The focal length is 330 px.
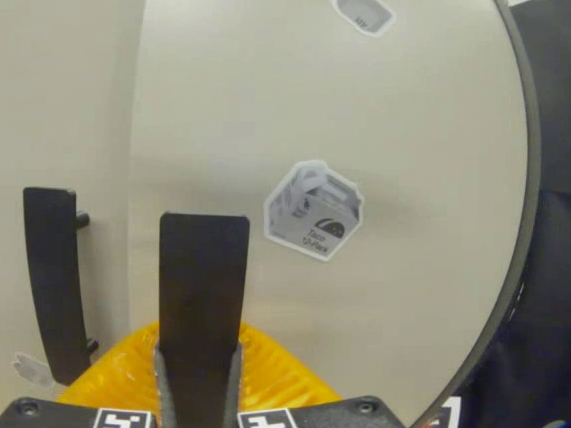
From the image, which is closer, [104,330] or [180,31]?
[180,31]

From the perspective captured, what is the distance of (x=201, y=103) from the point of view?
0.440 ft

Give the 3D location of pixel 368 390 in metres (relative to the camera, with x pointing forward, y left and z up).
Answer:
(0.192, -0.069, -0.138)

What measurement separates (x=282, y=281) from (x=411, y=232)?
7.5 cm

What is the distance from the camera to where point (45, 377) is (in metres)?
0.174

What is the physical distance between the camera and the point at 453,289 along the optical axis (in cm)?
18.1

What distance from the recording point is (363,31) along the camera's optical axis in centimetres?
13.8

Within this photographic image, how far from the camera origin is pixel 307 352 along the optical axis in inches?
6.75

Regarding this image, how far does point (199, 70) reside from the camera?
0.429 ft

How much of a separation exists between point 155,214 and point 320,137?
3.45 inches

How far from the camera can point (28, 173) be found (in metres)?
0.143

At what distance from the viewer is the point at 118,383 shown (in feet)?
0.250

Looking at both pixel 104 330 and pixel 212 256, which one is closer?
pixel 212 256

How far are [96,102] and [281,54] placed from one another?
10.4cm

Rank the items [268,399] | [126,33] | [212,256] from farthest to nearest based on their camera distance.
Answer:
[126,33], [212,256], [268,399]

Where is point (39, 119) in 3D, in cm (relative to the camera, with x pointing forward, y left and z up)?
(13.8, 13.9, 6.3)

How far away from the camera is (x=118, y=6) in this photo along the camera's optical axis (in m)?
0.133

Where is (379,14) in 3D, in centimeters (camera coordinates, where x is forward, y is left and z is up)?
(13.7, -6.0, 11.6)

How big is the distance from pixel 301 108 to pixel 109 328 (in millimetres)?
184

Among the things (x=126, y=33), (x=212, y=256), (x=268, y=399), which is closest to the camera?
(x=268, y=399)

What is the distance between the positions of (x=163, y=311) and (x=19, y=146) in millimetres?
146

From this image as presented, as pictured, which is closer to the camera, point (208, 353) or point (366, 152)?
point (208, 353)

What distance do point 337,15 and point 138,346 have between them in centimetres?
19.3
